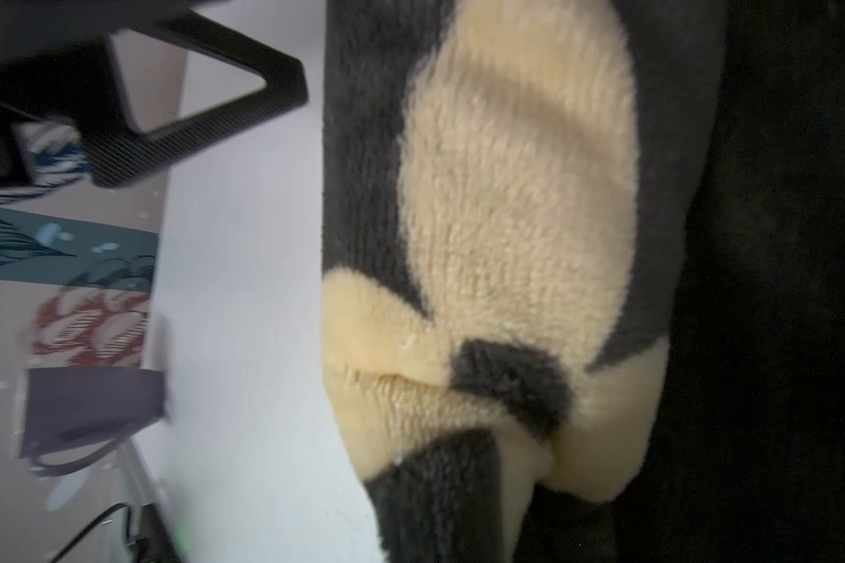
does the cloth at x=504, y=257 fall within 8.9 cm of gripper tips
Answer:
yep
